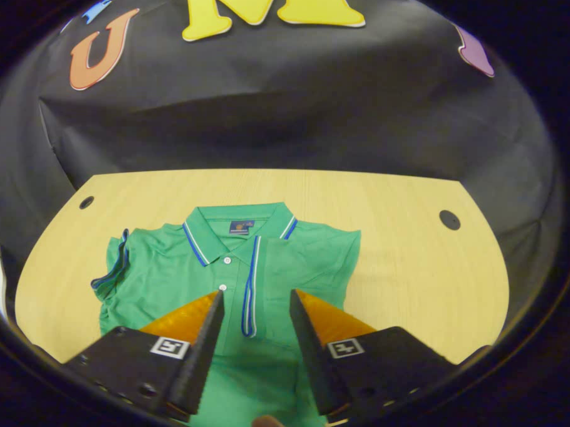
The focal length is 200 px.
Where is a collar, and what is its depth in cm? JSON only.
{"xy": [208, 247], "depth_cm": 25.5}
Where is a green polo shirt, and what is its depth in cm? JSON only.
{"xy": [244, 250], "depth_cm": 24.6}
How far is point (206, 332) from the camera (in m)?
0.083
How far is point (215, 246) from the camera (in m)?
0.254
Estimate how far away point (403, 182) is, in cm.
33.1
